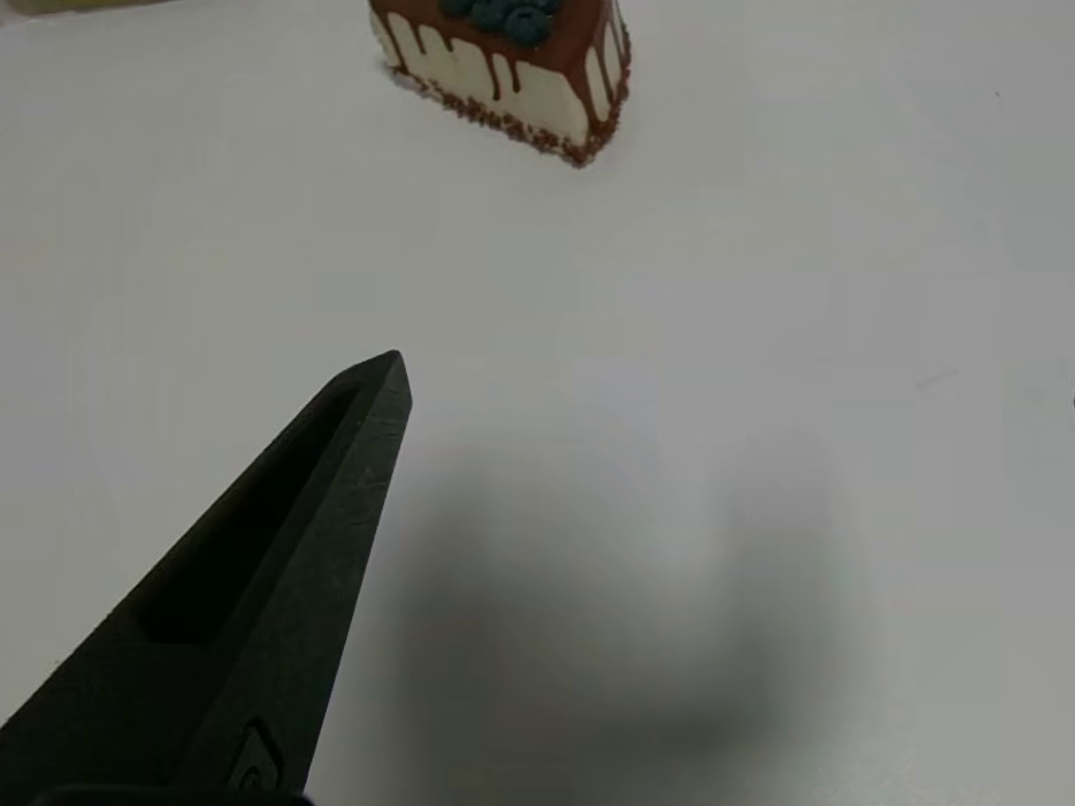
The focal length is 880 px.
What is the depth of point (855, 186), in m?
0.32
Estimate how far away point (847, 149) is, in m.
0.33
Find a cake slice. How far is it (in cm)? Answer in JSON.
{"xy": [511, 50], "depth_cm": 30.1}
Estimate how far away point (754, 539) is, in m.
0.27
